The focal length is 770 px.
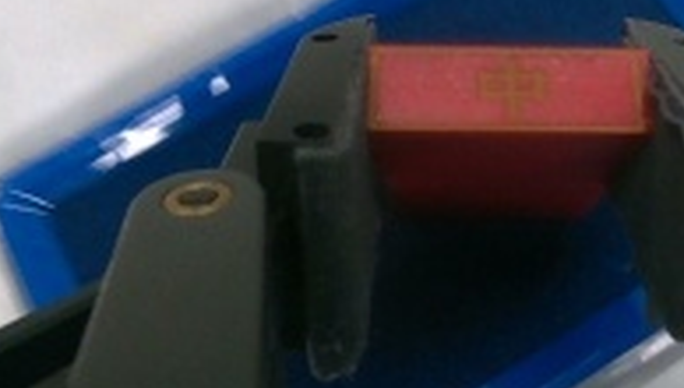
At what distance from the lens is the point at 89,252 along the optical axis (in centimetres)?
14.0

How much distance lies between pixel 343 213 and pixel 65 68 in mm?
107

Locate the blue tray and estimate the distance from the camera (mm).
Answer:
(89, 220), 142 mm

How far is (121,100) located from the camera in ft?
0.54

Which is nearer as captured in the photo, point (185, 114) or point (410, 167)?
point (410, 167)

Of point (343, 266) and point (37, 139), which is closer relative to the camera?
point (343, 266)

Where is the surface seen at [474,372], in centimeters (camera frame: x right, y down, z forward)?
(2.1, 2.8, 12.1)

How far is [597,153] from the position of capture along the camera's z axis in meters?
0.10

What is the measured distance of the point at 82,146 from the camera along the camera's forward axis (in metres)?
0.14

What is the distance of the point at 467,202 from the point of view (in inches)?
4.79

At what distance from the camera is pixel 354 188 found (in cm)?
8.6

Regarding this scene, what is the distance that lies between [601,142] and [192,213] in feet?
0.17

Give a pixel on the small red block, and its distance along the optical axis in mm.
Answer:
[502,121], 93 mm

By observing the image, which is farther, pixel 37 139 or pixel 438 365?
pixel 37 139

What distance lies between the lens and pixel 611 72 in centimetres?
9.4

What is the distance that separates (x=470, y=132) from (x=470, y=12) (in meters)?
0.05

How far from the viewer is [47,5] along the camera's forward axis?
0.571 ft

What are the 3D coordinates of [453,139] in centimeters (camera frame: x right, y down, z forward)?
(1.4, -0.7, 9.5)

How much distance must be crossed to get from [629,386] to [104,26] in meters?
0.13
